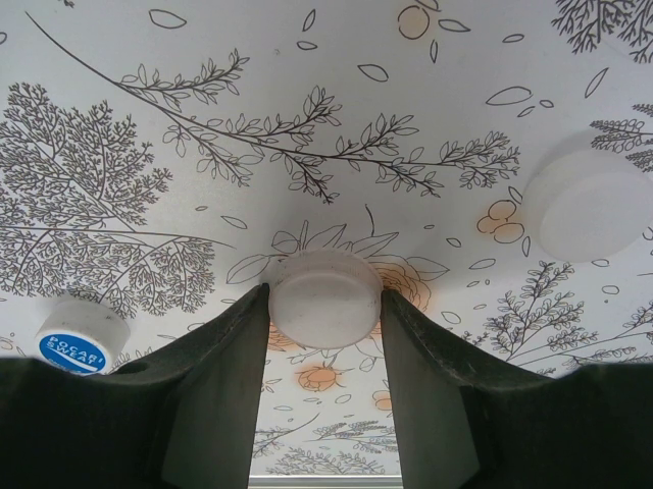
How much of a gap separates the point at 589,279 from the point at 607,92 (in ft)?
0.224

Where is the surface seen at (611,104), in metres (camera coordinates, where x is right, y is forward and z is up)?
(0.074, 0.104, 0.036)

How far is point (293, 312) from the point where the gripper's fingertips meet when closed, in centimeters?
1.6

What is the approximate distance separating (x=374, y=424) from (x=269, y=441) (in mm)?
60

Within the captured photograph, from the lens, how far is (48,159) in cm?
11.8

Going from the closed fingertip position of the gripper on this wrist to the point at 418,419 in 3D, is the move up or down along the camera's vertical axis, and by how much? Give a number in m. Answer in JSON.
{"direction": "down", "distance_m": 0.019}

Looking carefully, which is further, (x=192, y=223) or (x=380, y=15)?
(x=192, y=223)

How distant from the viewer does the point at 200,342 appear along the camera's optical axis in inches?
3.60

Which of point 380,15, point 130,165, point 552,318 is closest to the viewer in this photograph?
point 380,15

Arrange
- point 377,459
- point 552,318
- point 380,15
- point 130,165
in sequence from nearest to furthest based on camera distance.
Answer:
1. point 380,15
2. point 130,165
3. point 552,318
4. point 377,459

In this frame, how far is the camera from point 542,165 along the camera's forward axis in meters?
0.115

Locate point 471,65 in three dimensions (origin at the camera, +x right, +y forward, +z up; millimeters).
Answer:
(36, 99, 44)

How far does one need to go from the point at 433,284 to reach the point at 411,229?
0.027 meters

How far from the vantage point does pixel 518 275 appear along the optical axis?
14.1 cm

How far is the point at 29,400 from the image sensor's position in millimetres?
35

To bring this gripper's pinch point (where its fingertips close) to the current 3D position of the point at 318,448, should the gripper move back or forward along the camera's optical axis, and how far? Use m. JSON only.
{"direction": "forward", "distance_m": 0.074}

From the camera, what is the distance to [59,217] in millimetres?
131

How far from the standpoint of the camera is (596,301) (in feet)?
0.483

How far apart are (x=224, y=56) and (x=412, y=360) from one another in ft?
0.284

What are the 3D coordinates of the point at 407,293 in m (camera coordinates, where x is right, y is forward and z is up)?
(0.029, 0.148, -0.019)

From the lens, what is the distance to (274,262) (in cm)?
14.0

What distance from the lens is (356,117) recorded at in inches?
4.26

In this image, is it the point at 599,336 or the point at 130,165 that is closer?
the point at 130,165

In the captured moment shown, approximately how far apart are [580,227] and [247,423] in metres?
0.109

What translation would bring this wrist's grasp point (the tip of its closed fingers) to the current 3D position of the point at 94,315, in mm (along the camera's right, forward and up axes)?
(-88, 4, -9)

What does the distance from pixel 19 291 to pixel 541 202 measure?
18.7cm

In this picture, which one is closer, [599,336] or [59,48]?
[59,48]
